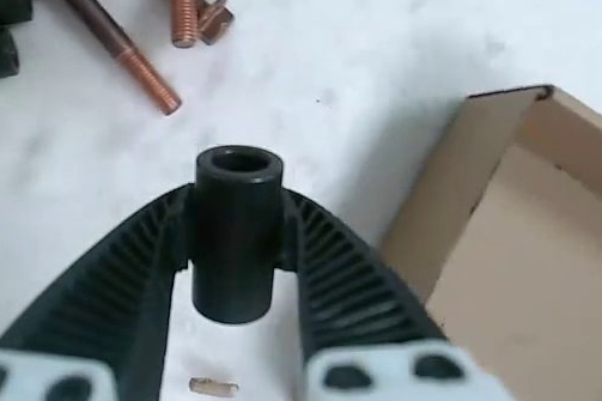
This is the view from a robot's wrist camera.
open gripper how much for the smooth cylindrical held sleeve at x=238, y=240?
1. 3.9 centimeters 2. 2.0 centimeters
2.
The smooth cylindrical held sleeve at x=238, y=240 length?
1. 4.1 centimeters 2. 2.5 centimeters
1.
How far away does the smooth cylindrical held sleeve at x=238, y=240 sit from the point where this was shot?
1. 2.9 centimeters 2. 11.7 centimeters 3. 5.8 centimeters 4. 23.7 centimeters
2.
